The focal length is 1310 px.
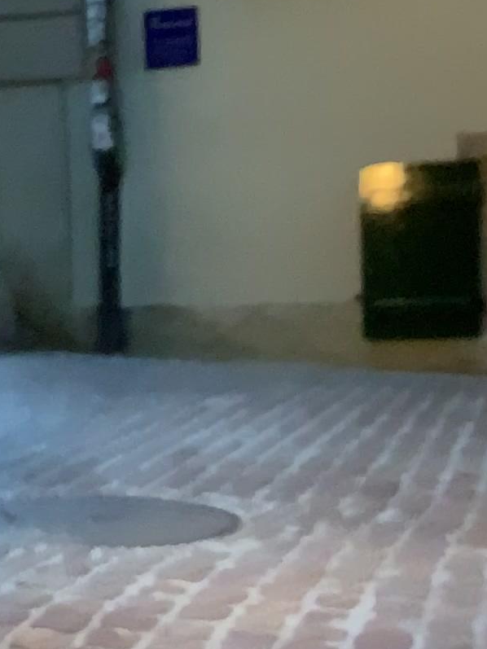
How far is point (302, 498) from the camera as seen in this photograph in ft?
11.8

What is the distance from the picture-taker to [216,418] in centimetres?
486

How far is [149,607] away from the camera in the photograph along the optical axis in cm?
247

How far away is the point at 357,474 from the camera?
3.96m
